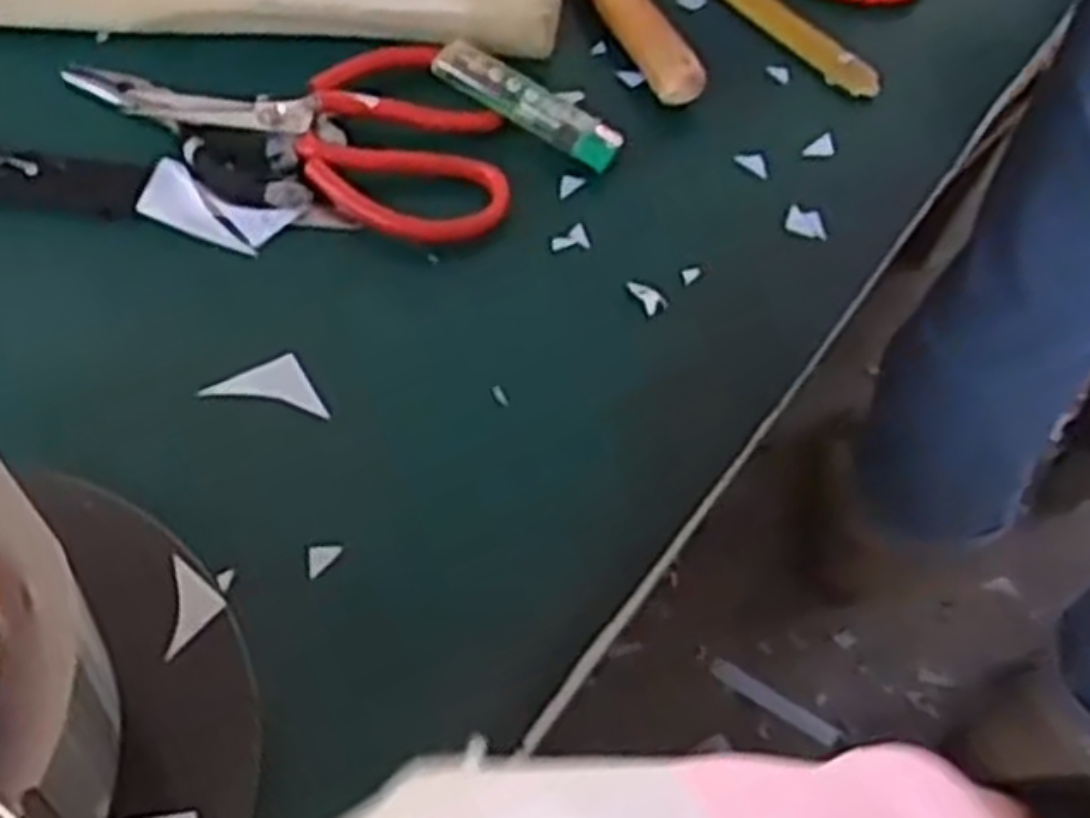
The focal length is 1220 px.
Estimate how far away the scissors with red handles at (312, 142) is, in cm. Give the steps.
Edge pixels: (61, 77), (437, 51)
Actual size ≈ 16.1 cm
Size in the image = sqrt((437 - 61)^2 + (77 - 51)^2) = 377 px
Depth = focal length * actual size / size in the image = 1220 * 16.1 / 377 = 52.1 cm
